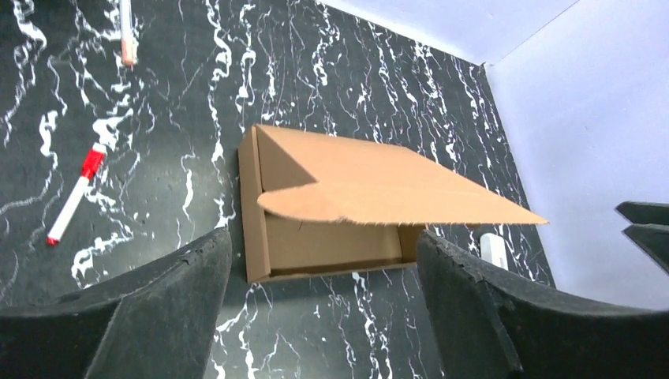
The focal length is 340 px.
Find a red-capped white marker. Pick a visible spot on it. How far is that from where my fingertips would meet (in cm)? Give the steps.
Where the fingertips would meet: at (322, 233), depth ≈ 14.9 cm
Red-capped white marker: at (99, 151), depth ≈ 36.6 cm
Ahead = object depth − fingertip depth = 36.6 − 14.9 = 21.7 cm
Right of the fingertips ≈ -24.6 cm
Down from the fingertips ≈ -6.2 cm
Distance = √(ahead² + right² + down²) = √(21.7² + (-24.6)² + (-6.2)²) = 33.4 cm
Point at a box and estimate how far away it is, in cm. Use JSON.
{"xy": [345, 197], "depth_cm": 26.1}
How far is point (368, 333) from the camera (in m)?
0.466
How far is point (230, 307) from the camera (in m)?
0.388
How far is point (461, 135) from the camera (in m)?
0.755
